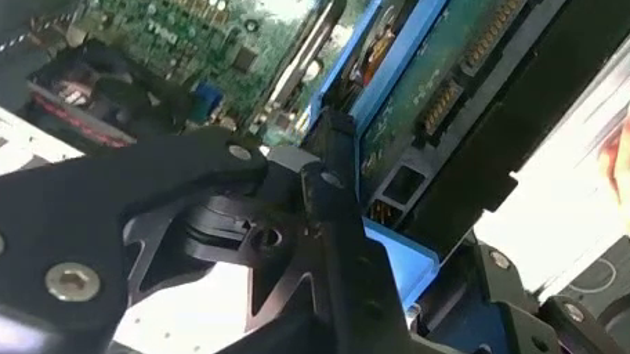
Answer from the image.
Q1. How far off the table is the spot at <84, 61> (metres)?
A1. 0.103

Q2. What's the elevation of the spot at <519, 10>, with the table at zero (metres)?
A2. 0.358

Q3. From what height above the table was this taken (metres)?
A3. 0.469

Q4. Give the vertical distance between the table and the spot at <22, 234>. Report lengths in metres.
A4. 0.417

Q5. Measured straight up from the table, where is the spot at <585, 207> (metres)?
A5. 0.000

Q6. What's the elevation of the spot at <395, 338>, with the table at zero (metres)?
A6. 0.413

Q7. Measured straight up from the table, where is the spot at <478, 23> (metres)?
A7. 0.354

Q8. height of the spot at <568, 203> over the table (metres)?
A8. 0.000

